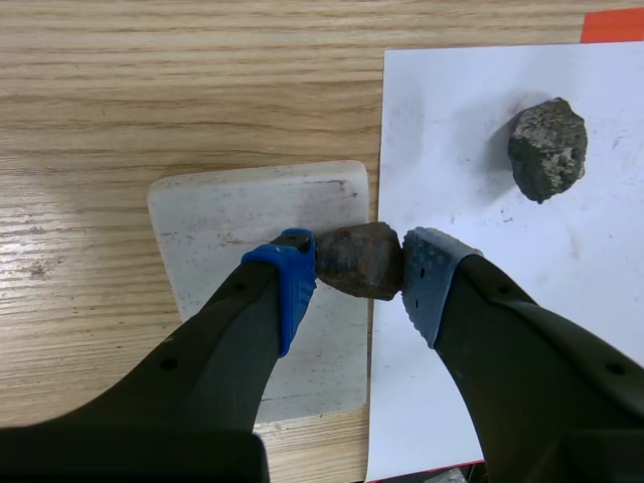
Query: At what distance from the camera does the white streak plate at [236, 226] appear? Report lengths in millimeters.
Result: approx. 114mm
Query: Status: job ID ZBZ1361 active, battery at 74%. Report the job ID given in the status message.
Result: The job ID is ZBZ1361.
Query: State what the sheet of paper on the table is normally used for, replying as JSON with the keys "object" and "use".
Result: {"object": "sheet of paper", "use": "writing, drawing or printing on"}
Query: For the spot at [358, 262] and the white paper at [558, 257], which is farther from the camera?
Result: the white paper
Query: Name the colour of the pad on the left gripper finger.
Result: Bright blue
Query: I need to know if the grey mineral at [547, 148] is closer than 60mm to the camera.
Result: no
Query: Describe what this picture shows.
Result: A two-fingered gripper holds a brownish stone above a pale square plate on a wooden surface, with another rough dark stone resting on white paper nearby.
